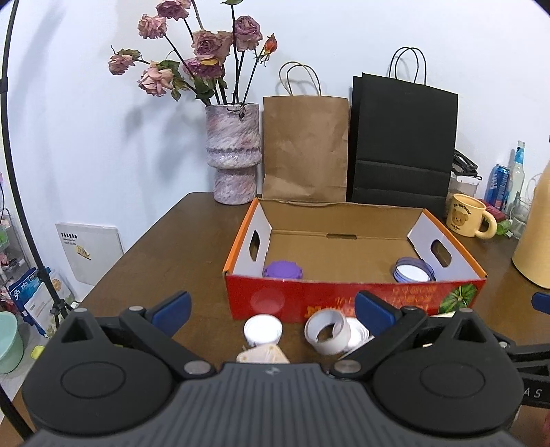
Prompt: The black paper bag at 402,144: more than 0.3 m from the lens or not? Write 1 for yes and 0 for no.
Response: 1

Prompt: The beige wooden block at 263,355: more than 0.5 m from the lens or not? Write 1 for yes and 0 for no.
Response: 0

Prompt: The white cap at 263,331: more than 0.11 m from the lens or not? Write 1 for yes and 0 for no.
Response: 1

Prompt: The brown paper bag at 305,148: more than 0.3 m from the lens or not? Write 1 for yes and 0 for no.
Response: 1

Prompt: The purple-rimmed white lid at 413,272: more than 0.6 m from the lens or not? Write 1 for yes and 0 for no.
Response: 0

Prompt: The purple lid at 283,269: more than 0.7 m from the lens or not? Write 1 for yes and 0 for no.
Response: 0

